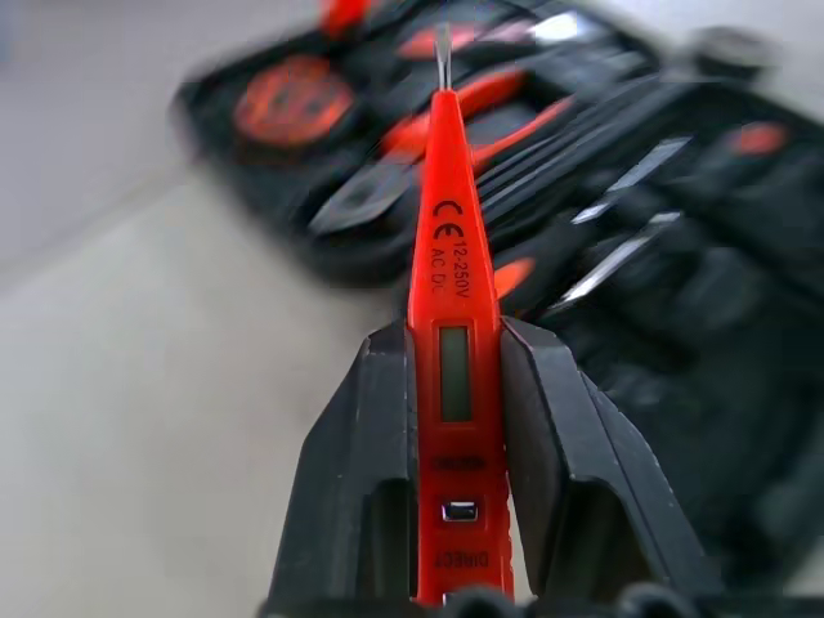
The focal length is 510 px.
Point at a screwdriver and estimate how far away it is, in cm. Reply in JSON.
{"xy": [453, 318], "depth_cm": 8.9}
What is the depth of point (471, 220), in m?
0.097
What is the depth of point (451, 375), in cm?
8.7
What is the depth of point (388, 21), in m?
0.272
